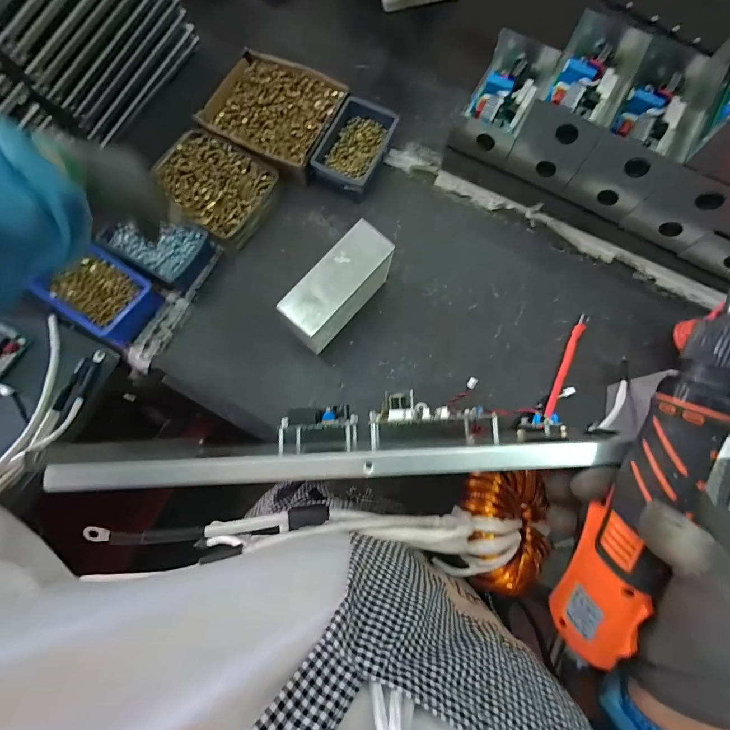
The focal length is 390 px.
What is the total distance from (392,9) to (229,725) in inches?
41.10

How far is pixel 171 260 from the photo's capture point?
58.6cm

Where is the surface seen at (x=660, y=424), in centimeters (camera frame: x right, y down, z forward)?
(17.5, 3.5, 22.9)

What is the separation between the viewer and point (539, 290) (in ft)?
2.016

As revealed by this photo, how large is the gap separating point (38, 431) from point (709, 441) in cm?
71.3

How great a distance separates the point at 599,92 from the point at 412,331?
1.540 ft

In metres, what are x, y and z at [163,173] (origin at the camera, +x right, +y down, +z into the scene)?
(-0.314, -0.299, 0.609)

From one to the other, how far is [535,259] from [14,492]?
32.65 inches

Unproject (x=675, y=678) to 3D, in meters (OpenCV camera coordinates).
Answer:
(0.189, 0.191, 0.236)

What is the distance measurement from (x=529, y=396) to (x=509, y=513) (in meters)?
0.302

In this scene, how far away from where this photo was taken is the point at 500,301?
609 mm

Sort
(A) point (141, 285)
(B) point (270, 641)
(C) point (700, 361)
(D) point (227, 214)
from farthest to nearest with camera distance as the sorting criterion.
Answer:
(D) point (227, 214) → (A) point (141, 285) → (C) point (700, 361) → (B) point (270, 641)

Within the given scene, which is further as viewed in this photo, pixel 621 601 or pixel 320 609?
pixel 621 601

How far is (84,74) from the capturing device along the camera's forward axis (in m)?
0.571

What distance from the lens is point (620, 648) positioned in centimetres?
24.3

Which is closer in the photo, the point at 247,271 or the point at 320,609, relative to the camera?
the point at 320,609

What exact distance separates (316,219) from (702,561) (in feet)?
2.013

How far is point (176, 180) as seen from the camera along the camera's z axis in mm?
612

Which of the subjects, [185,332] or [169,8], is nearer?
[185,332]

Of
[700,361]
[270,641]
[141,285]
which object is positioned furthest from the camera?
[141,285]

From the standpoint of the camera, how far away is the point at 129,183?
1.140 feet

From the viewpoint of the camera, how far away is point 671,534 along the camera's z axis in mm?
207

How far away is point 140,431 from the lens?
97.4cm
